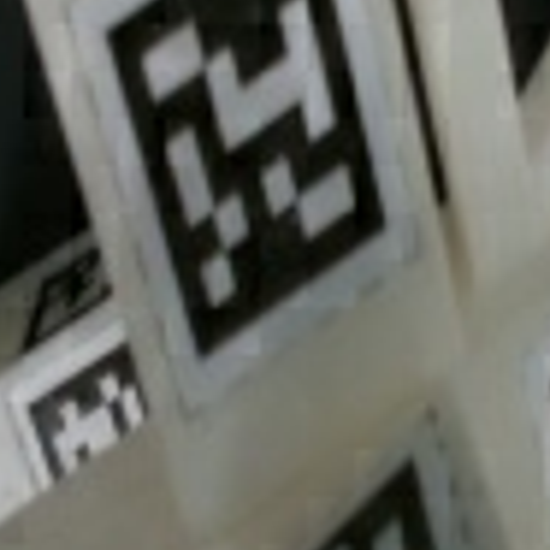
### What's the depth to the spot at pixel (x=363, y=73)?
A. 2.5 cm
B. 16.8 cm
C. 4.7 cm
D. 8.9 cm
D.

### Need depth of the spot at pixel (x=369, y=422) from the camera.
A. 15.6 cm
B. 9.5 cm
B.

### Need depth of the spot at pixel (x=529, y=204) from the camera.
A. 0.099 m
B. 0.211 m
A.

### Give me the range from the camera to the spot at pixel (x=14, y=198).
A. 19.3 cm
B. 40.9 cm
A.

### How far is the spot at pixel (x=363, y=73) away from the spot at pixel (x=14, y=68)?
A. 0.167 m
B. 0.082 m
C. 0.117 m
C.

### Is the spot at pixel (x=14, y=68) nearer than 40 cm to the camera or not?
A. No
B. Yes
B.

